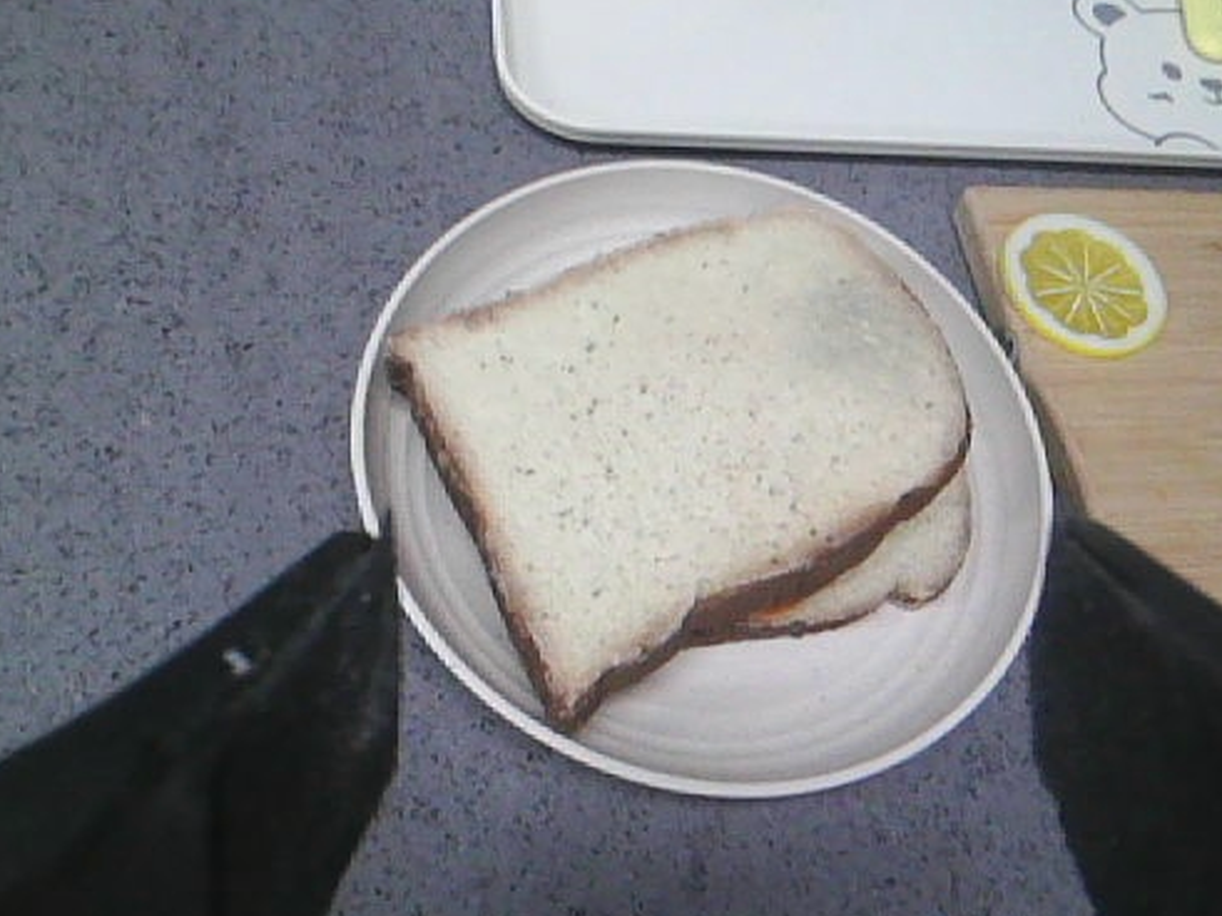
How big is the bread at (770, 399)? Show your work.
Physical span ≈ 13.8 cm
Edges: (474, 536), (933, 325)
Apparent span = sqrt((933 - 474)^2 + (536 - 325)^2) = 505 px
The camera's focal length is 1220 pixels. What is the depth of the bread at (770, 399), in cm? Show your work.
Depth = focal length * physical span / apparent span = 1220 * 13.8 / 505 = 33.3 cm
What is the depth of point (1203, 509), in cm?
37.7
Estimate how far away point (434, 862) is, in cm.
28.6
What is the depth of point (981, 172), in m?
0.467
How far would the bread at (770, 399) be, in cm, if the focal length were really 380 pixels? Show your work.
Depth = focal length * physical span / apparent span = 380 * 13.8 / 505 = 10.4 cm
